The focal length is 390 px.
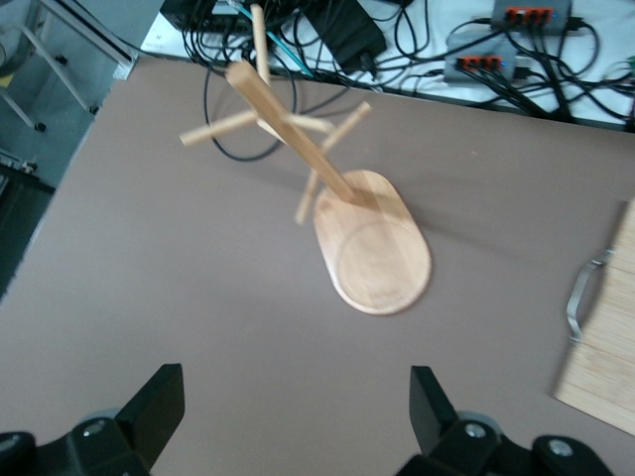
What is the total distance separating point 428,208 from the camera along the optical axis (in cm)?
52.9

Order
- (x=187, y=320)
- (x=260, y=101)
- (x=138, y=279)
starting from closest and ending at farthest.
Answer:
1. (x=260, y=101)
2. (x=187, y=320)
3. (x=138, y=279)

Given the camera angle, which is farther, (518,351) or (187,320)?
(187,320)

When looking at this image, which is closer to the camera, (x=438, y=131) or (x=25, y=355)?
(x=438, y=131)

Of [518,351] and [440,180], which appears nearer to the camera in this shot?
[518,351]

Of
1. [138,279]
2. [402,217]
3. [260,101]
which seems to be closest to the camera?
[260,101]

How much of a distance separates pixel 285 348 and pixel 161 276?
28.1 centimetres

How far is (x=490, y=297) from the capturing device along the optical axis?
46.9 centimetres

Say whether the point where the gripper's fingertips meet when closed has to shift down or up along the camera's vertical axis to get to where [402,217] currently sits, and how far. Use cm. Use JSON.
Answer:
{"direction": "up", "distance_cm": 9.6}

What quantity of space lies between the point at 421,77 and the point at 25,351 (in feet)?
2.973

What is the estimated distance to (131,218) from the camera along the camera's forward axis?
2.467 ft

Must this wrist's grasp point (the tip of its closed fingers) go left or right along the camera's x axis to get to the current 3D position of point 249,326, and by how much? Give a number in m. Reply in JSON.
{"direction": "left", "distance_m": 0.098}

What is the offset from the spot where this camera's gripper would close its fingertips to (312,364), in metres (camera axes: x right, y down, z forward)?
(-0.002, 0.107, 0.368)

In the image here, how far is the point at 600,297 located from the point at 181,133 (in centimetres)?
73.4

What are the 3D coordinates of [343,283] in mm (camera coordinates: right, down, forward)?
(32, 57, 537)

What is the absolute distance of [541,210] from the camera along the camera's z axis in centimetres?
47.2

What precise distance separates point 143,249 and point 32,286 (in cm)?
31.2

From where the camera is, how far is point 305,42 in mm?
699

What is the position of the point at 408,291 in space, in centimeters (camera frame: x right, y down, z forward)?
(11.4, 6.3, 49.9)

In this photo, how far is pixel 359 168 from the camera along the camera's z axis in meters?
0.587

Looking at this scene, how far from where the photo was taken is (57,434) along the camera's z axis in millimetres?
676

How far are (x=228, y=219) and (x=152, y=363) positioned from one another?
0.892ft

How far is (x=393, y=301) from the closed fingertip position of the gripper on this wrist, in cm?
35.5

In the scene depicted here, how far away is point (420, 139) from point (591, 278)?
282 mm

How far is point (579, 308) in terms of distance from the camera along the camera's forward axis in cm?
42.7

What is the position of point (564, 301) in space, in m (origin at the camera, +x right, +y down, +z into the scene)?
(0.279, 0.068, 0.437)

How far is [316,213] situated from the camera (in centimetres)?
58.5
